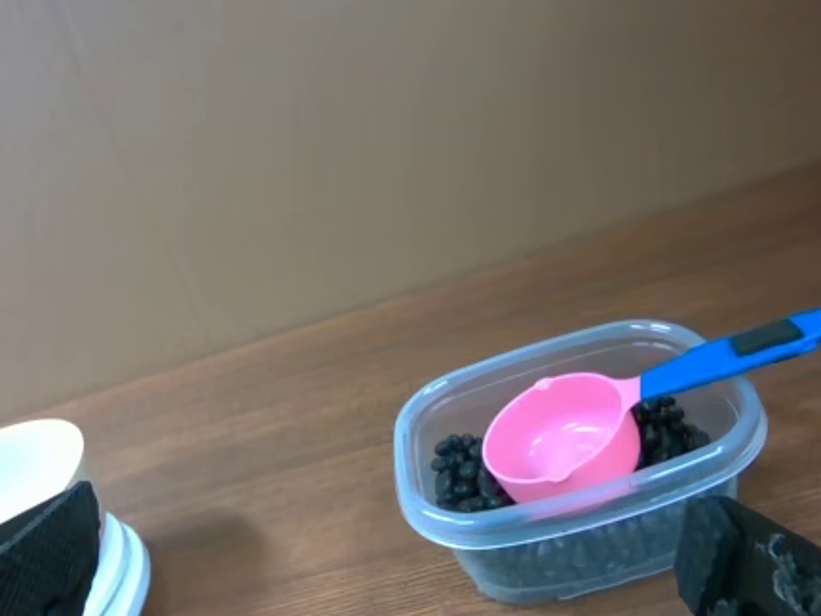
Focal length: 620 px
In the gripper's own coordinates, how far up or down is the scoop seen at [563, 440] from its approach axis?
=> Shift 121 mm down.
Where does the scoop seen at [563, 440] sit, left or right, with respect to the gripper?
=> That's right.
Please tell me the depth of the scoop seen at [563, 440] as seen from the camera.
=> Close to 307 mm.
